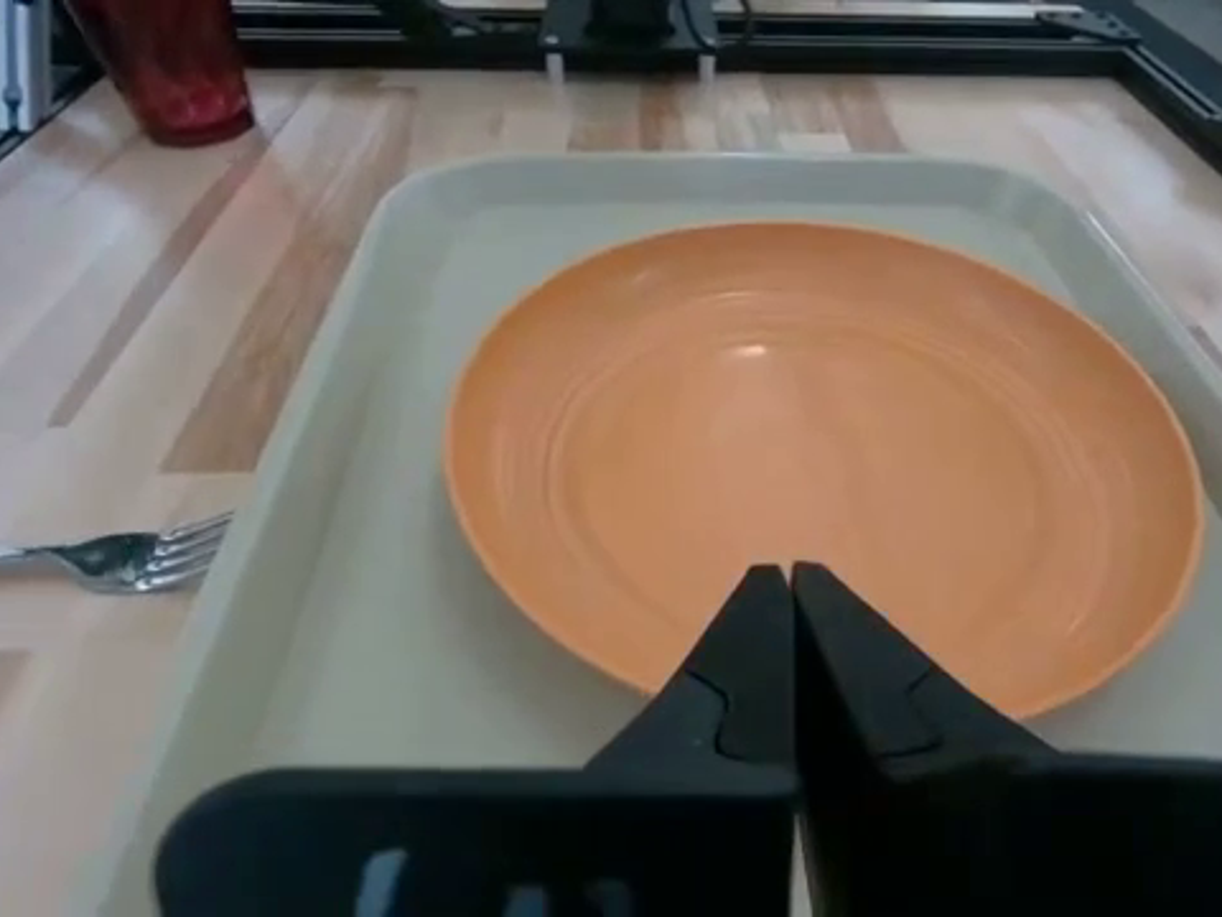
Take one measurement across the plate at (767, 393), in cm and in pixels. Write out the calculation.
True size: about 24.4 cm
Edge pixels: (446, 440), (1200, 487)
Size in pixels = sqrt((1200 - 446)^2 + (487 - 440)^2) = 755 px
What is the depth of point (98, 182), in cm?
46.7
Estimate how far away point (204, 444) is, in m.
0.32
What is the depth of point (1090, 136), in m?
0.54
